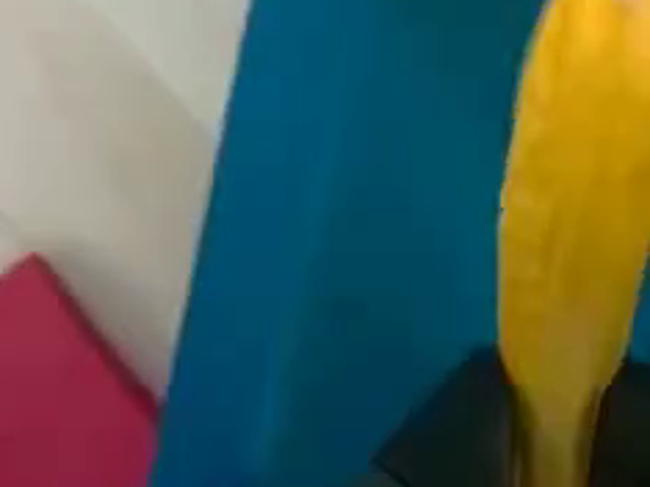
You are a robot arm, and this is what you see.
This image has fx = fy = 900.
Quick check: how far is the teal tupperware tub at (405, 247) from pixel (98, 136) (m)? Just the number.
0.070

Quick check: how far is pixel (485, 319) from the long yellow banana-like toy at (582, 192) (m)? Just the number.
0.124

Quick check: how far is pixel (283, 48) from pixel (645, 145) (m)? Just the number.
0.120

